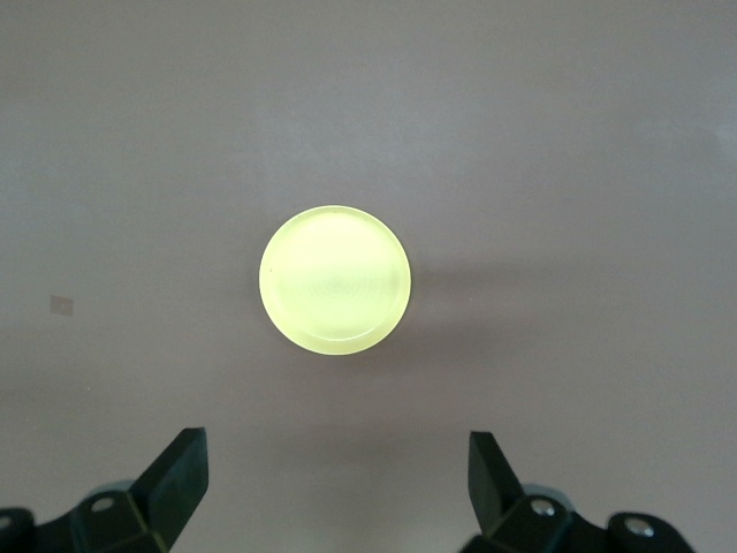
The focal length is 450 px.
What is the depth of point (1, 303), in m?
0.58
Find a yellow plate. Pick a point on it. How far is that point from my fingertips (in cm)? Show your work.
Where the fingertips would meet: pixel (342, 440), depth ≈ 16.4 cm
Yellow plate: pixel (334, 277), depth ≈ 55.8 cm
Ahead = object depth − fingertip depth = 55.8 − 16.4 = 39.4 cm
Right of the fingertips ≈ -3.5 cm
Down from the fingertips ≈ -6.1 cm
Distance = √(ahead² + right² + down²) = √(39.4² + (-3.5)² + (-6.1)²) = 40.0 cm
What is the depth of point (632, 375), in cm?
57.3
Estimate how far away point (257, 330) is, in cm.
57.6
